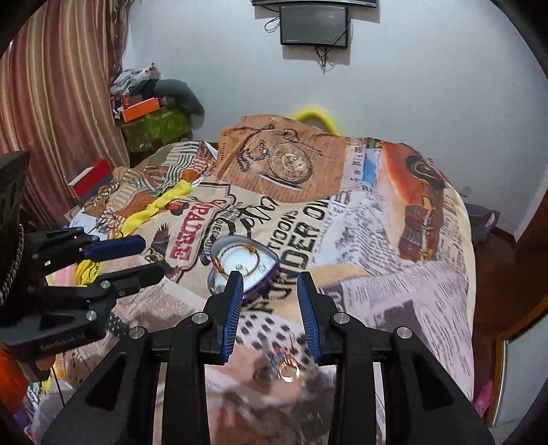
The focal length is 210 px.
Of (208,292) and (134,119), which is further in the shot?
(134,119)

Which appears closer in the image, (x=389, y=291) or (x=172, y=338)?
(x=172, y=338)

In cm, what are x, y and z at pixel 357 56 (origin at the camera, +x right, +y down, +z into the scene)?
(51.6, -97.5, 83.9)

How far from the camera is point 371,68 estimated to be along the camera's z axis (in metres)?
0.854

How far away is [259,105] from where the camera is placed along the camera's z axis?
1316mm

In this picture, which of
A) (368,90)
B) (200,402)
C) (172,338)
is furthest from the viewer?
(368,90)

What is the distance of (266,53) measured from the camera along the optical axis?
1020mm

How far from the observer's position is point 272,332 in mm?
204

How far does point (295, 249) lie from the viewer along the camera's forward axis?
0.322m

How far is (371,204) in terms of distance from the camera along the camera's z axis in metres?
0.395

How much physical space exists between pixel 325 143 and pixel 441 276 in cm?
55.4

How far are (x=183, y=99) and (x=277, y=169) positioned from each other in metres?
1.274

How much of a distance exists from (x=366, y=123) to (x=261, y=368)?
1373mm

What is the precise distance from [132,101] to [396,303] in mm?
1791

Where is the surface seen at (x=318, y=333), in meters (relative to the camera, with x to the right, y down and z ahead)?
(0.020, 0.041, 0.072)

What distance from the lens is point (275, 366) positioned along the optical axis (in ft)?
0.584

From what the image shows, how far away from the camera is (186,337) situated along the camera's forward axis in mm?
66

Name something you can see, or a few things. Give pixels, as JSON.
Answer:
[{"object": "striped curtain", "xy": [58, 102]}]
